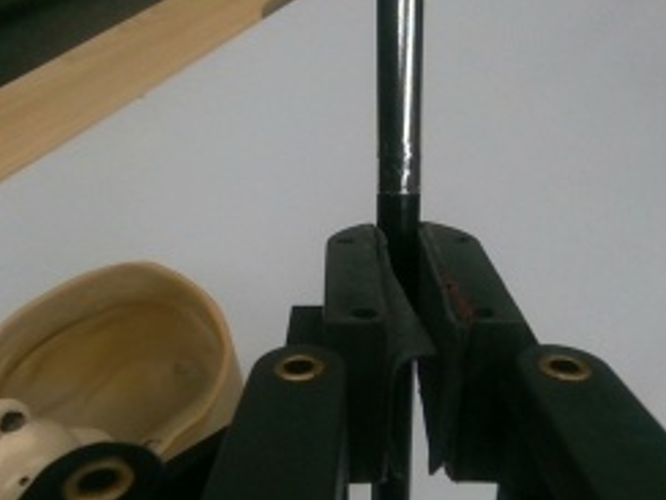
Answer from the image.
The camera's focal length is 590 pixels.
In terms of depth, which comes first from the camera: the thin black pen near (402, 83) or the small cream pen pot near (99, 359)? The thin black pen sits closer.
Any idea how far the small cream pen pot near (99, 359) is from the thin black pen near (402, 83)? About 6.5 inches.
Let me know the depth of point (31, 107). The depth is 14.8 inches.
Looking at this photo, would you say point (233, 143) is nearer to the camera than point (225, 23)? Yes.
Which object has the greater depth, point (296, 129) or point (443, 20)? Point (443, 20), by depth.
Camera-to-point (560, 189) range? 12.1 inches from the camera.
What's the z-distance of point (509, 146) from the camera? Close to 12.9 inches.
